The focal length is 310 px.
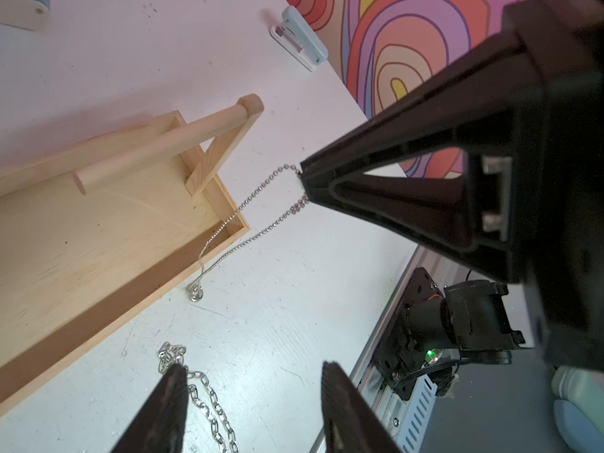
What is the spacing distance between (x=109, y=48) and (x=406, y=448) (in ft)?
1.94

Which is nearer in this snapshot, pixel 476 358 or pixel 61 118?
pixel 61 118

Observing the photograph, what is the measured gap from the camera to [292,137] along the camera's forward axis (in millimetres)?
484

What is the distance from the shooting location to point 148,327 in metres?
0.28

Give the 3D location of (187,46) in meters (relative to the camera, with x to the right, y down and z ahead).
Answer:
(-0.163, -0.240, 0.406)

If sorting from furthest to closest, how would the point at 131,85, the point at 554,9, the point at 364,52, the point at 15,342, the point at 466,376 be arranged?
the point at 364,52
the point at 466,376
the point at 131,85
the point at 15,342
the point at 554,9

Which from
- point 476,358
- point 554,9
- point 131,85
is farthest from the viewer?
point 476,358

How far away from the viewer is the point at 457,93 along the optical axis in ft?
0.36

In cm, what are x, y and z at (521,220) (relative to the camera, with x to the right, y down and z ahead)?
(6.9, -0.2, 11.3)

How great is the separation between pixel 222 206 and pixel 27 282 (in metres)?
0.19

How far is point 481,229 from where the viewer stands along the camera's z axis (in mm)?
125

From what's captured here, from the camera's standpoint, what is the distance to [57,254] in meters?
0.24

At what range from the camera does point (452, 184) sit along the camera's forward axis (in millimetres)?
140

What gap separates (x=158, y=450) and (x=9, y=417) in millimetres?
242

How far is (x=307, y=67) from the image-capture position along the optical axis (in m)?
0.56

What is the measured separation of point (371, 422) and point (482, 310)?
374 mm

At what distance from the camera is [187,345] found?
11.70 inches

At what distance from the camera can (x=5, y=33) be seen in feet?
0.85

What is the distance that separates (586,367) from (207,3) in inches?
22.02

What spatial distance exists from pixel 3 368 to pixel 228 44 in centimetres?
45.9

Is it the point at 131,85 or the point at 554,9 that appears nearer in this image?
the point at 554,9

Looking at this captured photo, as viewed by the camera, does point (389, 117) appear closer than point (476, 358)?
Yes

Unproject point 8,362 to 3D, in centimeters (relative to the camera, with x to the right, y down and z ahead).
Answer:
(-22.1, 9.7, 20.6)
